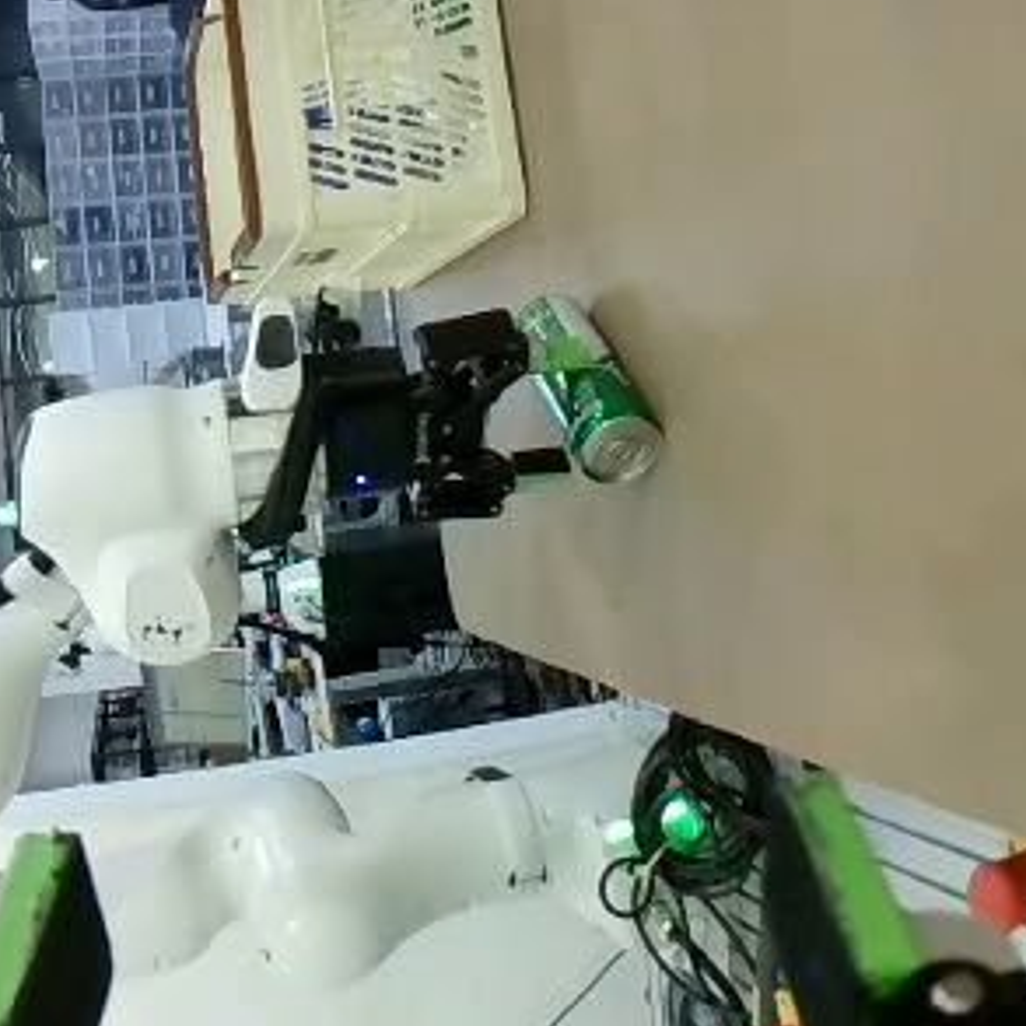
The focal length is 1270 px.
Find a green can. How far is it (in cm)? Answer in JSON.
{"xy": [593, 397], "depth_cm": 73.0}
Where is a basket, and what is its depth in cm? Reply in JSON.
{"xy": [344, 57], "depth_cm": 88.0}
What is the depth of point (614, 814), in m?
1.04
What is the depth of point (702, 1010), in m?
1.00
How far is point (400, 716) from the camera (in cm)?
345.8
